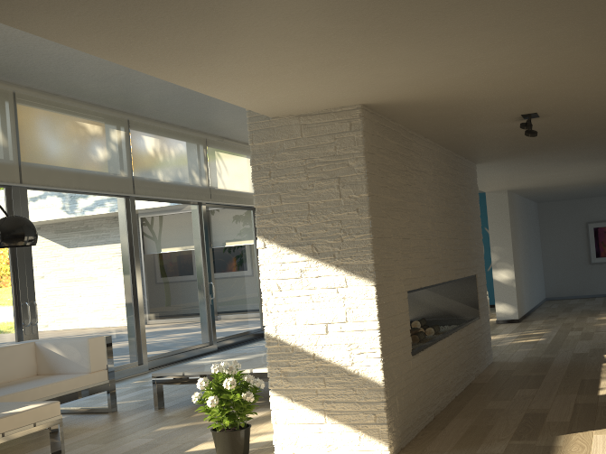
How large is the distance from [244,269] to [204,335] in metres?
1.80

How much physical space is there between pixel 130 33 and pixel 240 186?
30.5ft

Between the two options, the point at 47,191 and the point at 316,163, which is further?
the point at 47,191

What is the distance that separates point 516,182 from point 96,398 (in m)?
5.99

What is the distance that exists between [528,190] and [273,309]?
8.51 metres

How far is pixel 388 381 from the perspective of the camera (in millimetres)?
4396

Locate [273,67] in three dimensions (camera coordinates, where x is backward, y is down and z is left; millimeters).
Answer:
(-3458, -684, 126)

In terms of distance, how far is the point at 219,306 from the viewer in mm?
11646

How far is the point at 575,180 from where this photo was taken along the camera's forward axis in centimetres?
1101

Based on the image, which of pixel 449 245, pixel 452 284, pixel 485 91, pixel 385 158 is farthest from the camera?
pixel 452 284

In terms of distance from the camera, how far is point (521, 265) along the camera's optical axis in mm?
12465

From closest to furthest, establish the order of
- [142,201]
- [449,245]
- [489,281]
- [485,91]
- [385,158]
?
[485,91]
[385,158]
[449,245]
[142,201]
[489,281]

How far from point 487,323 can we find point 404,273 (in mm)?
3048

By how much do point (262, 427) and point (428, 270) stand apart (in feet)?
5.22

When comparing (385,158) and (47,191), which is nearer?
(385,158)

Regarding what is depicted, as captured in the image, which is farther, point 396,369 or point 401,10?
point 396,369

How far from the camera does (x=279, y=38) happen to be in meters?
3.03

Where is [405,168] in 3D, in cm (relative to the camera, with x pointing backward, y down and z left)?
(-518, -38, -66)

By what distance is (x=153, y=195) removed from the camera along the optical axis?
9.85 meters

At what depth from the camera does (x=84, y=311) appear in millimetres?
8516

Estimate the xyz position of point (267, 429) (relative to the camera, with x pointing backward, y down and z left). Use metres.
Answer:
(-5.45, 1.38, 0.24)

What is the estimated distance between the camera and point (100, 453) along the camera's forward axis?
16.9 feet

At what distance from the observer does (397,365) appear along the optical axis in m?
4.61
